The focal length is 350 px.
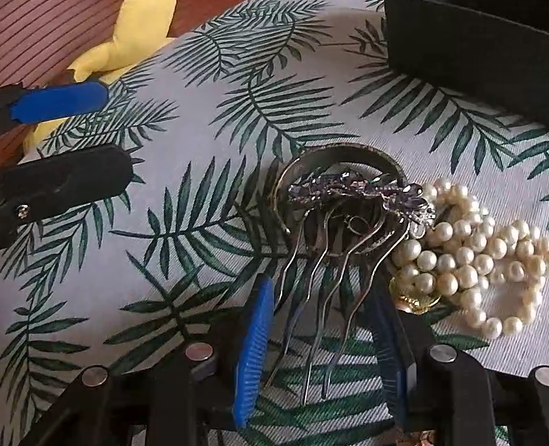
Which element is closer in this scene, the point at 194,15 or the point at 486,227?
the point at 486,227

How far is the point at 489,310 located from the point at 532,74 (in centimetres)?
12.5

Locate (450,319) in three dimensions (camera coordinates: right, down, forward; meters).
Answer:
(0.063, 0.036, 0.113)

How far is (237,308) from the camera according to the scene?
5.49 inches

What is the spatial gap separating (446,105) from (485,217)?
0.089 metres

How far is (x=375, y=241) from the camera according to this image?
0.134m

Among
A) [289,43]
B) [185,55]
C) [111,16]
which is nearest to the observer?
[289,43]

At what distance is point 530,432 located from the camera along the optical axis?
0.163 feet

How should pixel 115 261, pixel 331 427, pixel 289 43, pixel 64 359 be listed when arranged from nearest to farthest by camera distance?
1. pixel 331 427
2. pixel 64 359
3. pixel 115 261
4. pixel 289 43

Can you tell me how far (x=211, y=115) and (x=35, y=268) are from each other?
15.5cm

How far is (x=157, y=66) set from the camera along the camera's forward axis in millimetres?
306

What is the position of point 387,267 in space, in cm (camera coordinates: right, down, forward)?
(4.3, 1.8, 13.2)

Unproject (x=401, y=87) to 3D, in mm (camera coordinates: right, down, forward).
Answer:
(78, -84, 197)

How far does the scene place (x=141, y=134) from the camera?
23.6 cm

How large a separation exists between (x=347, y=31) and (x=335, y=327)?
244 millimetres

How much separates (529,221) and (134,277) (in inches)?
7.26

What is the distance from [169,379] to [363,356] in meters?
0.073

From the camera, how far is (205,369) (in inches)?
2.90

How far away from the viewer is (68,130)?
11.03 inches

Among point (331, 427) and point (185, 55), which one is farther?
point (185, 55)

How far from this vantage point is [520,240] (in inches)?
4.44

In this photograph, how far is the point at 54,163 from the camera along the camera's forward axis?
0.306 feet
